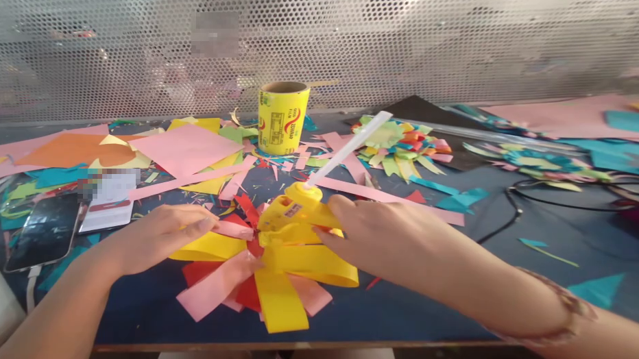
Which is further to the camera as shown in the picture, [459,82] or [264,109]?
[459,82]

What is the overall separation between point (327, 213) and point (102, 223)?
12.09 inches

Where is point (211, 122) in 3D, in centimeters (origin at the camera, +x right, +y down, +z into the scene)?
(-26.8, -20.1, 49.9)

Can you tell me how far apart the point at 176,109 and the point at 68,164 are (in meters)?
0.354

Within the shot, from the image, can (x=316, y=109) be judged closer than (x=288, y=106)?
No

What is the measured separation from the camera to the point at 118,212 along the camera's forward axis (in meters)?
0.248

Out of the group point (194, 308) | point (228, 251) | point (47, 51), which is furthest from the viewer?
point (47, 51)

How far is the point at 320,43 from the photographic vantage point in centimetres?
66.6

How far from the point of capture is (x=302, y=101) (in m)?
0.363

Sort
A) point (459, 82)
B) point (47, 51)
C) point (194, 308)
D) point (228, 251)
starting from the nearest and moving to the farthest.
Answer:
point (194, 308)
point (228, 251)
point (47, 51)
point (459, 82)

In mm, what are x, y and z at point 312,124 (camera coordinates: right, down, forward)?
(-14, -192, 586)

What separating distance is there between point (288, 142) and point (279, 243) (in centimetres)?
24.8

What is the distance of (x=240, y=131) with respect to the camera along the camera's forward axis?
48.0cm

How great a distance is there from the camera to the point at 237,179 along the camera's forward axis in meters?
0.369

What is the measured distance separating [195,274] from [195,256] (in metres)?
0.021

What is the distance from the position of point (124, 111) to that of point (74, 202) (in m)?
0.432

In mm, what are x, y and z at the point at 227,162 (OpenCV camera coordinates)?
(-171, -41, 395)

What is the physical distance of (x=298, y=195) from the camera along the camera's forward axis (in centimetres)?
21.0

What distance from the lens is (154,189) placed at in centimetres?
29.6

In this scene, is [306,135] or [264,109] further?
[306,135]

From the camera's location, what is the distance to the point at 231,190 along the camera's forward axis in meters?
0.343

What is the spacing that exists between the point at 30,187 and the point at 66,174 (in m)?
0.063

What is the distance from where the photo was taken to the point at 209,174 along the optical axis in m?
0.361
